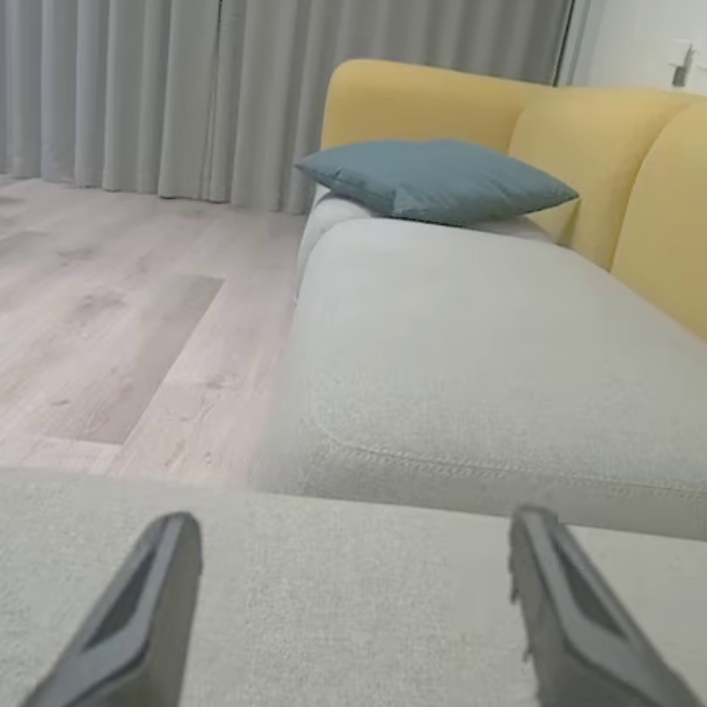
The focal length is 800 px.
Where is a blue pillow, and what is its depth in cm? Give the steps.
Location: (454, 183)
Opposite edges: (320, 182), (564, 182)
Span in the image = 564 - 320 = 244 px
Real span ≈ 54.4 cm
Depth = focal length * real span / span in the image = 800 * 54.4 / 244 = 178.4 cm
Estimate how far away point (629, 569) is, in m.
0.441
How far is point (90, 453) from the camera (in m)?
1.286
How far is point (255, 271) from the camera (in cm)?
255.4
